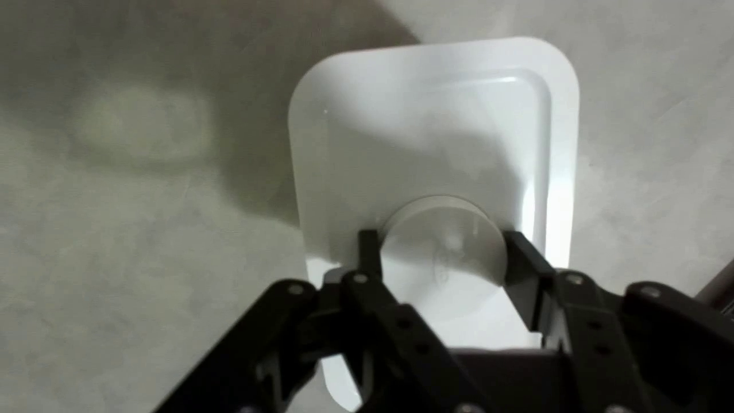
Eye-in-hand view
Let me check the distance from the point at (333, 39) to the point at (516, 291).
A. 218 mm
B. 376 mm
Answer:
A. 218 mm
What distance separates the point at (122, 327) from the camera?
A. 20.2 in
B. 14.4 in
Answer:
B. 14.4 in
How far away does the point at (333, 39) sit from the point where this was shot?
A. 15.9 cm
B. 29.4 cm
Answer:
B. 29.4 cm
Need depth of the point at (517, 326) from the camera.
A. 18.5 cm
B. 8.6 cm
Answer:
A. 18.5 cm
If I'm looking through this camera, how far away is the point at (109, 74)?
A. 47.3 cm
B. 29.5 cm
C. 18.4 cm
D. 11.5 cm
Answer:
B. 29.5 cm
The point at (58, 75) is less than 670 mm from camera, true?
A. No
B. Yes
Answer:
B. Yes
